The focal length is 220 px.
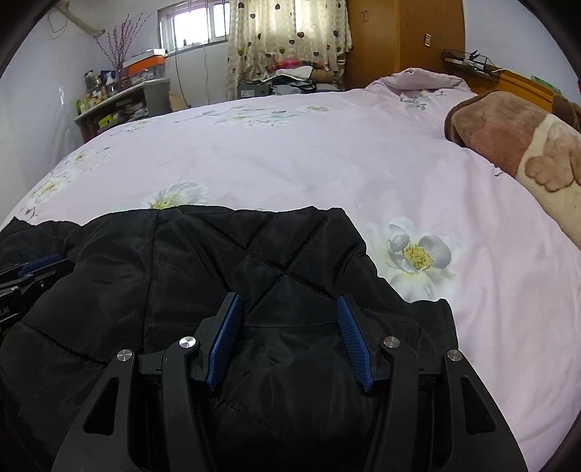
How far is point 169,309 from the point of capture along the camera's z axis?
4.32 inches

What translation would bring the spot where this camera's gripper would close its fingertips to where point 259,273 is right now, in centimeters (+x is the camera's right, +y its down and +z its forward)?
(-1.9, -1.9, 0.1)

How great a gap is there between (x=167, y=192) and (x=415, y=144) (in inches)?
16.97

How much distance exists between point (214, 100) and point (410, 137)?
1.599 meters

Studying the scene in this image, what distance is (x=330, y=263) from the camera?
13.3cm

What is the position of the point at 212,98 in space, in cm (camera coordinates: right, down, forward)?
(-58.9, -112.4, 140.3)

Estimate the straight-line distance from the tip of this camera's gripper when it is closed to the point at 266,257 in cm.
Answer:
3.2

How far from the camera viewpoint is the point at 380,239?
0.591 feet

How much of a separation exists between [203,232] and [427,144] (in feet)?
1.454

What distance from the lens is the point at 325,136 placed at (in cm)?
36.5

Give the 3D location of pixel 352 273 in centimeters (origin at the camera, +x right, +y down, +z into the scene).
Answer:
(3.7, 1.8, 12.8)

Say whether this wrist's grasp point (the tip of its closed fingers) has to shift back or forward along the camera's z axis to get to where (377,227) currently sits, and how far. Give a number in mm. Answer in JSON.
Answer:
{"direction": "forward", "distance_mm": 61}

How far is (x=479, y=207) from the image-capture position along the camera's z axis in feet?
0.677

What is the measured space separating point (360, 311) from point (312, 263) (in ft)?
0.150

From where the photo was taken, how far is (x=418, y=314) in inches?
4.44

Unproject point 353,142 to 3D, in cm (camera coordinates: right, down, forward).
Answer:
(11.1, -17.1, 34.3)

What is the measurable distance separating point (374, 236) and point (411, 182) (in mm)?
130

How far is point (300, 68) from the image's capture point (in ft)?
3.624

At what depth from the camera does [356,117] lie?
1.560 feet

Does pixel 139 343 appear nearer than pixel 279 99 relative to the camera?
Yes

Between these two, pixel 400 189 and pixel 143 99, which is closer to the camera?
pixel 400 189

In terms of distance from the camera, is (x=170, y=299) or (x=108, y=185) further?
(x=108, y=185)

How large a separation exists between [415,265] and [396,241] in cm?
2.8

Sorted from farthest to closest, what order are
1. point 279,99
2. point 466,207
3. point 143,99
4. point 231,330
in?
point 143,99
point 279,99
point 466,207
point 231,330

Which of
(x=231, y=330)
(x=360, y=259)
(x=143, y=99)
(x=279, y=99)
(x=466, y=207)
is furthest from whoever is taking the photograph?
(x=143, y=99)

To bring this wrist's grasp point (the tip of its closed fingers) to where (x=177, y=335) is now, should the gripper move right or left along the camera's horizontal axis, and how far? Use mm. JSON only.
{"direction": "left", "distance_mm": 61}

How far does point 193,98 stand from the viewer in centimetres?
136.9
